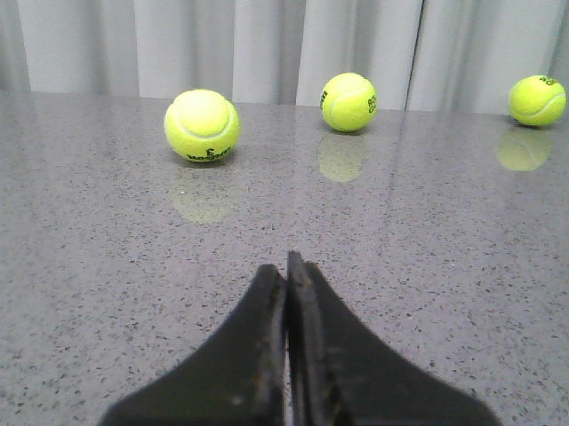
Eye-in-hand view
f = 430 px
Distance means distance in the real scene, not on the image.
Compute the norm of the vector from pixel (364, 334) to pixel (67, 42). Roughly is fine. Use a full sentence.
The estimated distance from pixel (67, 42) to pixel (364, 334) is 66 cm.
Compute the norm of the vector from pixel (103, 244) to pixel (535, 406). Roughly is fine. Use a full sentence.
The estimated distance from pixel (535, 406) to pixel (103, 244) is 25 cm.
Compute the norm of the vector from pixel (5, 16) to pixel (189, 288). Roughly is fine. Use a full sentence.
The estimated distance from pixel (189, 288) to pixel (5, 16) is 56 cm.
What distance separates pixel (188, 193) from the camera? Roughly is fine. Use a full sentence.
The z-distance from the camera to pixel (188, 193) is 35 cm.
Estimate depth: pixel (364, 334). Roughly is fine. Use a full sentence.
The photo places pixel (364, 334) at a depth of 8 cm.
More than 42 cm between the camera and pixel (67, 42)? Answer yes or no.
Yes
